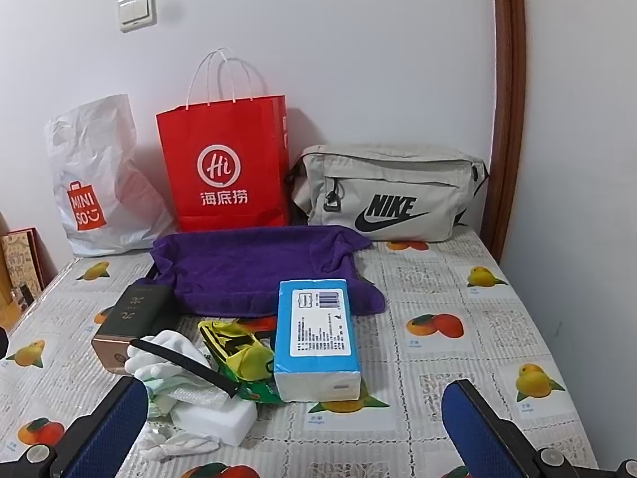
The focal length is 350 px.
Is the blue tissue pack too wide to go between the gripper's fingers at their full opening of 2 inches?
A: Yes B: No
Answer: A
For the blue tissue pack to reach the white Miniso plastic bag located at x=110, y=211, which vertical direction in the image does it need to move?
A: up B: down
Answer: A
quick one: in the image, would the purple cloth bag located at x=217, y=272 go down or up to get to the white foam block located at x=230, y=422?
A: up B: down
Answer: B
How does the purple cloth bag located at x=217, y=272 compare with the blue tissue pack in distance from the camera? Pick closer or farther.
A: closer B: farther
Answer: B
